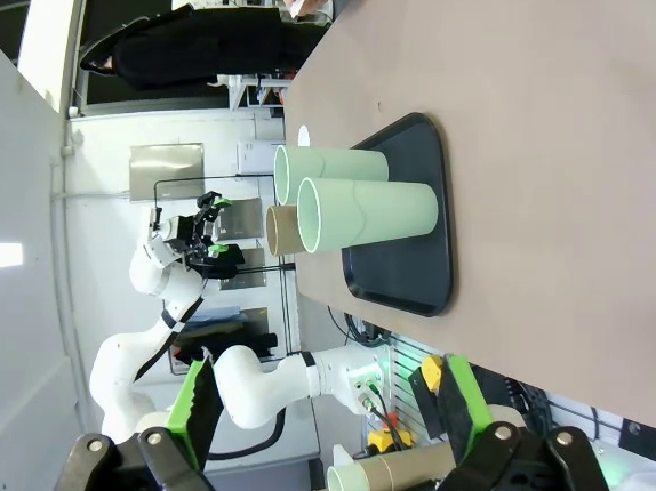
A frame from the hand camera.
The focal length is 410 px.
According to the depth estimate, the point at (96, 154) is 3.823 metres from the camera.
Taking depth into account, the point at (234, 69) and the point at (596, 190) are 2.327 metres apart.
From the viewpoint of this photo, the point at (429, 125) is 0.481 metres away.
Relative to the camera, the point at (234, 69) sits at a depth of 2.246 metres.
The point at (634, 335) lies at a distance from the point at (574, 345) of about 0.066 metres.
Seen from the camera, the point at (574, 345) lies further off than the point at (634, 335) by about 0.060 metres.
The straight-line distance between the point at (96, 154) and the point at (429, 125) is 4.277 metres.
